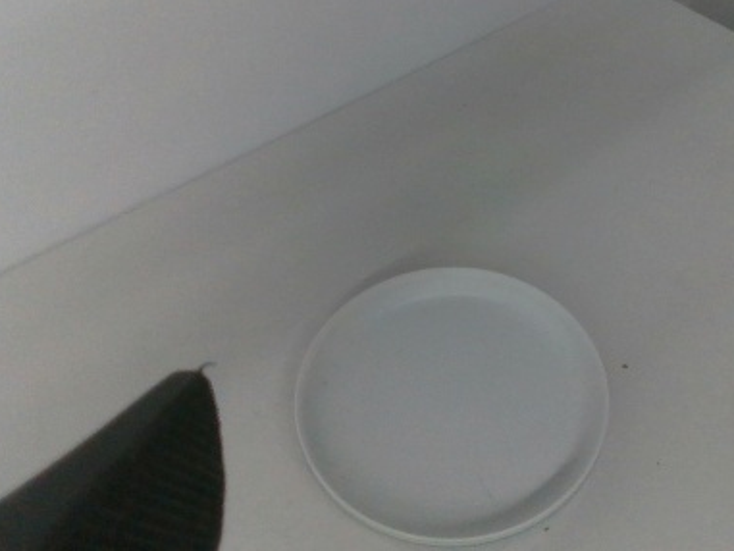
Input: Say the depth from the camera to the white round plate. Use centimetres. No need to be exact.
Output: 54
